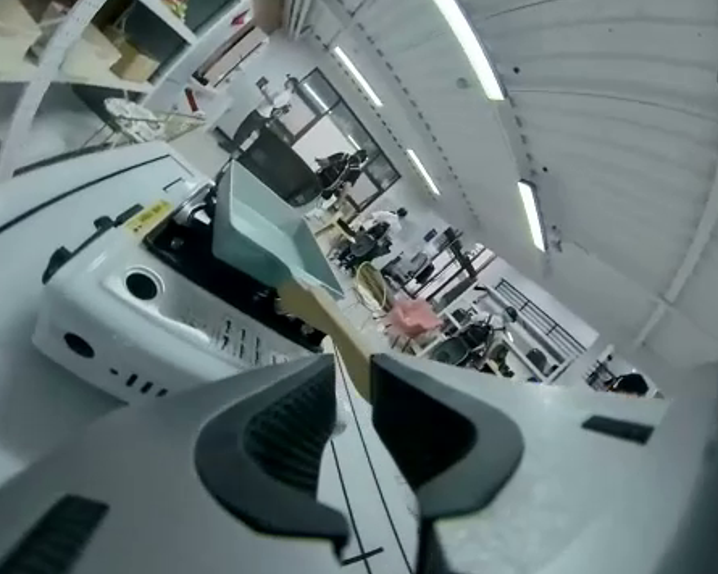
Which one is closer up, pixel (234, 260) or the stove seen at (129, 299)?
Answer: The stove seen at (129, 299) is closer to the camera.
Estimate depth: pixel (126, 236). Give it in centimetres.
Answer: About 13.6cm.
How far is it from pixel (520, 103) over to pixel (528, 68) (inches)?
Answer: The distance is about 17.0in.
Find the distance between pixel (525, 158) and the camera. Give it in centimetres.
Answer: 218.0cm or so.
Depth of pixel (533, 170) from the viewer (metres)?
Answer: 2.308m or so.
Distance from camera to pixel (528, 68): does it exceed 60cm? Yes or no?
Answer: Yes
